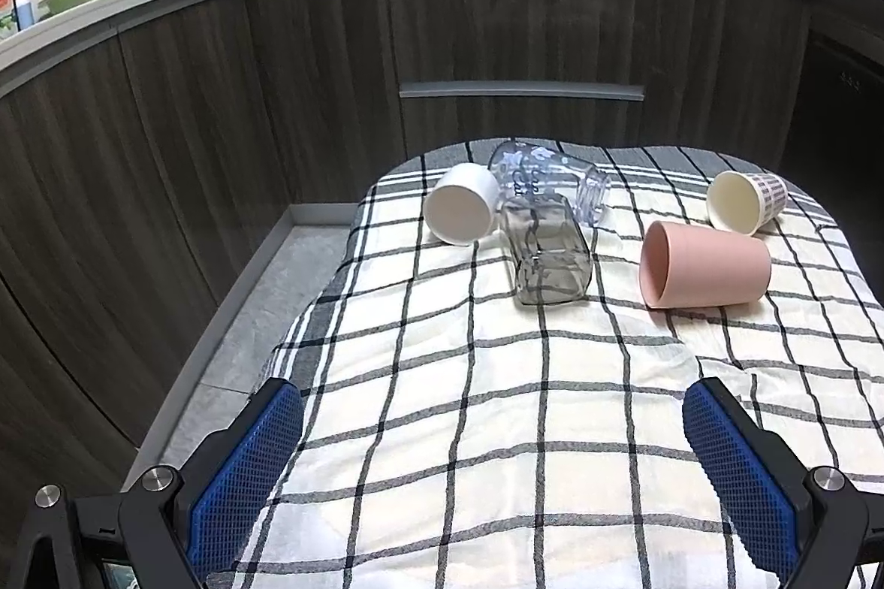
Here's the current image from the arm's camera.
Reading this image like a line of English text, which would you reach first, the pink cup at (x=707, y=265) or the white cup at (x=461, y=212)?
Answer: The white cup.
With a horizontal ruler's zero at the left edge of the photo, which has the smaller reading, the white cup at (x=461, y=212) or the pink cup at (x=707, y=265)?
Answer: The white cup.
